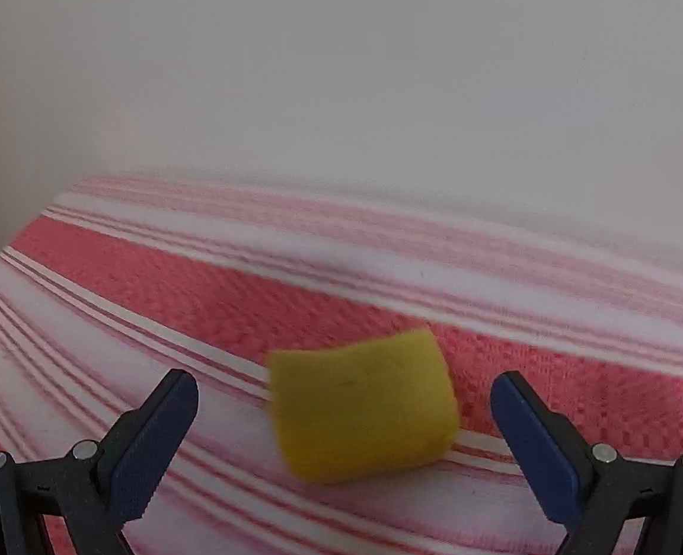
<question>So how far away from us is the spot at pixel (x=376, y=85) in this picture (inches)? Just the number.</question>
<answer>8.1</answer>
<question>So how far away from us is the spot at pixel (x=424, y=194) in this picture (inches)? Just the number.</question>
<answer>9.8</answer>
<question>So how far away from us is the spot at pixel (x=124, y=270) in this picture (inches)? Just the number.</question>
<answer>9.0</answer>
<question>So how far away from us is the spot at pixel (x=90, y=274) in this picture (inches)? Just the number.</question>
<answer>8.9</answer>
<question>So how far away from us is the spot at pixel (x=545, y=31) in this picture (inches)? Just the number.</question>
<answer>5.8</answer>
<question>So how far away from us is the spot at pixel (x=222, y=396) in this picture (inches)? Just the number.</question>
<answer>6.4</answer>
<question>For this image, determine the depth of the spot at pixel (x=140, y=284). Measure in inches. Just the number.</question>
<answer>8.6</answer>
